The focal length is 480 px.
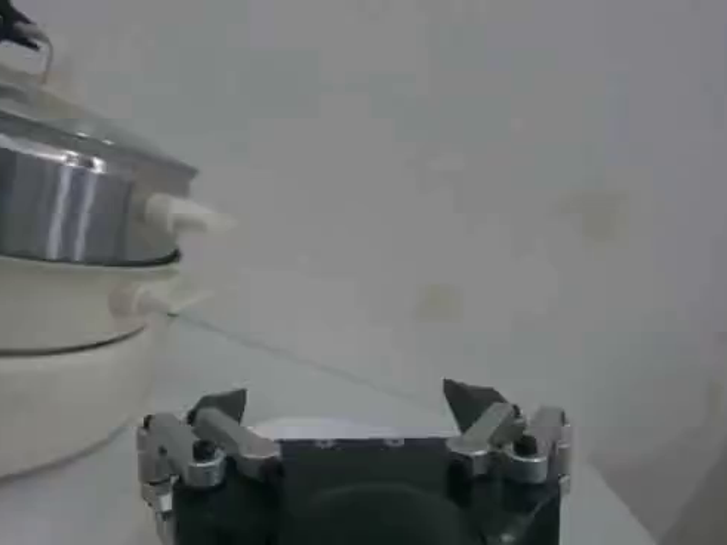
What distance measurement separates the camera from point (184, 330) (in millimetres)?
654

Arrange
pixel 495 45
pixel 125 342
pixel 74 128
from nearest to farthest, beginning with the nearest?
pixel 74 128, pixel 125 342, pixel 495 45

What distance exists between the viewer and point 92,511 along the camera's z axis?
0.925 feet

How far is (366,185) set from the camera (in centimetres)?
65.5

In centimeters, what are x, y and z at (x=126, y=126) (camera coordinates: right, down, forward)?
(-34.4, -21.1, 67.4)

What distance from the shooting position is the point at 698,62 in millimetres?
598

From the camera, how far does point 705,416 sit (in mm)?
660

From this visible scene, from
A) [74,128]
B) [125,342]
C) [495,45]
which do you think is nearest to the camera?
[74,128]

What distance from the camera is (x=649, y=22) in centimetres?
59.6

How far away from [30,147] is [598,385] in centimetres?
68.4

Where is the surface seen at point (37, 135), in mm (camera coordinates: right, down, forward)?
(-168, -71, 235)

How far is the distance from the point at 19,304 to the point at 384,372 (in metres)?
0.504

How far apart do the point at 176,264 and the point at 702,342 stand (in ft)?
2.129

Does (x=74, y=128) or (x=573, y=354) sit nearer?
(x=74, y=128)

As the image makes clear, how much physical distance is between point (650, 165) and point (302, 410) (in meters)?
0.514

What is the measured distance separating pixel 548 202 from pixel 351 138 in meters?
0.267

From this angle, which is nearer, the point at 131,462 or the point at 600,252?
the point at 131,462

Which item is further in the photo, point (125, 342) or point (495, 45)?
point (495, 45)

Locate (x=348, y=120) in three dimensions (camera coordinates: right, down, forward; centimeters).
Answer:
(-2.1, -20.2, 64.6)

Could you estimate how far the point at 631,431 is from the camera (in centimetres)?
67.2

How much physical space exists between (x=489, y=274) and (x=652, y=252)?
200 millimetres

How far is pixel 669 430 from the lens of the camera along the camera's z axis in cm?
66.7

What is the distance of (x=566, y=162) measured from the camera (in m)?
0.626
